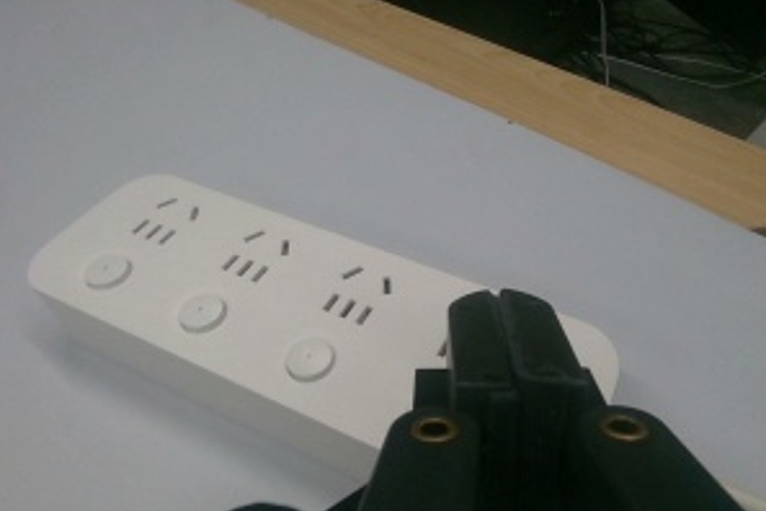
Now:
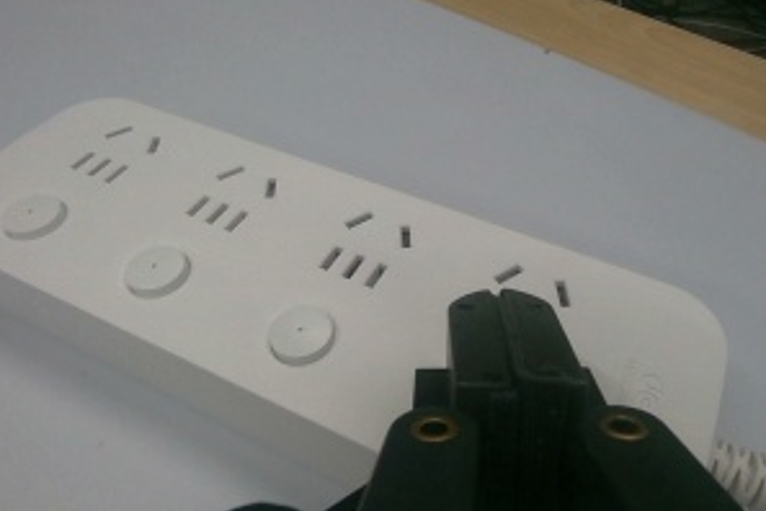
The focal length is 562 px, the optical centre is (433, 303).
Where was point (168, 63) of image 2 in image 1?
[196, 133]
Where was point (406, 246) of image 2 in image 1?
[387, 293]
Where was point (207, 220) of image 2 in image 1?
[238, 273]
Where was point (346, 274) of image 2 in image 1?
[342, 315]
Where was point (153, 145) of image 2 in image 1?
[194, 214]
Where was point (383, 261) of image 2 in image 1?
[369, 305]
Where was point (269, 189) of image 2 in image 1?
[284, 249]
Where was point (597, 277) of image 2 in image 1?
hidden
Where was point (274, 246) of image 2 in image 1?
[289, 293]
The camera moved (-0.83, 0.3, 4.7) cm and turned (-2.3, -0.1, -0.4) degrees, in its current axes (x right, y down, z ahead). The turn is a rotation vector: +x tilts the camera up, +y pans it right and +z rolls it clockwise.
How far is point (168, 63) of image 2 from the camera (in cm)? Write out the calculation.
In image 1: (196, 133)
Lens distortion: small
Corrected for the turn = (196, 133) rotated by (2.3, 0.1, 0.4) degrees = (195, 107)
Disparity in y = 107 − 63 = 44 px
Pixels from centre = 107 − 303 = -196 px
Depth = (focal length × move down − pixels from centre × move ahead) / disparity = (562 × 0.3 − (-196) × 4.7) / 44 = (168.6 − (-921.2)) / 44 = 1089.8 / 44 = 24.8 cm
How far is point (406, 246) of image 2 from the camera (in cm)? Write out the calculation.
In image 1: (387, 293)
Lens distortion: small
Corrected for the turn = (387, 293) rotated by (2.3, 0.1, 0.4) degrees = (388, 270)
Disparity in y = 270 − 246 = 24 px
Pixels from centre = 270 − 303 = -33 px
Depth = (focal length × move down − pixels from centre × move ahead) / disparity = (562 × 0.3 − (-33) × 4.7) / 24 = (168.6 − (-155.1)) / 24 = 323.7 / 24 = 13.5 cm
